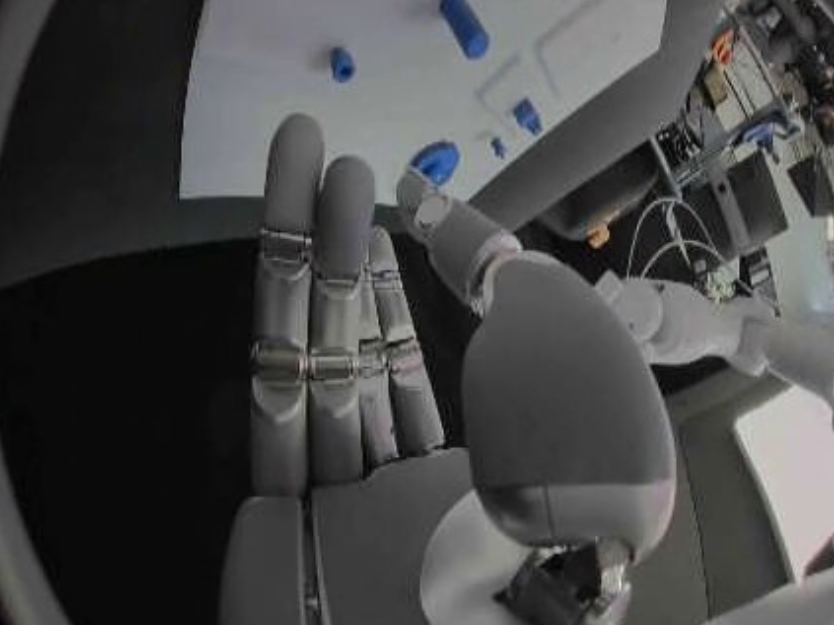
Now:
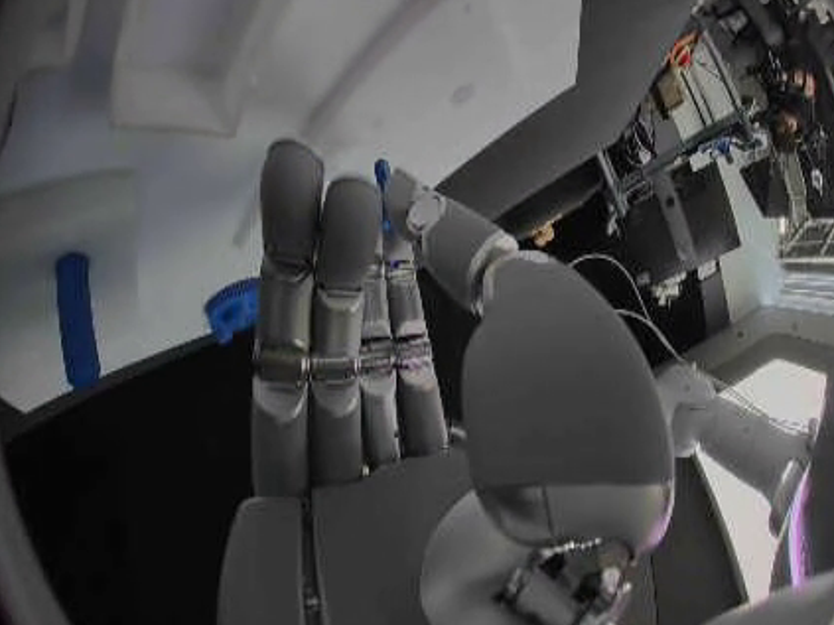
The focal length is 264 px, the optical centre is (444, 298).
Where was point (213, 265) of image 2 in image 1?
[456, 103]
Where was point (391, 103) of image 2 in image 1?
[588, 32]
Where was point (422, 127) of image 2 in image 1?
[590, 55]
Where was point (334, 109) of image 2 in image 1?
[571, 23]
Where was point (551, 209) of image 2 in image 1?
[611, 202]
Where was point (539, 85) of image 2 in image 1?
[640, 47]
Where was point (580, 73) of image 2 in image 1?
[660, 45]
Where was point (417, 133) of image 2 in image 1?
[586, 58]
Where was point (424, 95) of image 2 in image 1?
[600, 34]
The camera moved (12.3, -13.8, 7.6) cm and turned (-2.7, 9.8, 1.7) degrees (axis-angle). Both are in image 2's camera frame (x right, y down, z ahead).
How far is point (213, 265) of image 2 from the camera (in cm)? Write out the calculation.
Match in image 1: (456, 103)
Lens distortion: too large to triangulate
Depth by eye ~ 13.6 cm
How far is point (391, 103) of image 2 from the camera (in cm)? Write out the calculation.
Match in image 1: (588, 32)
Lens distortion: too large to triangulate
Depth by eye ~ 11.4 cm
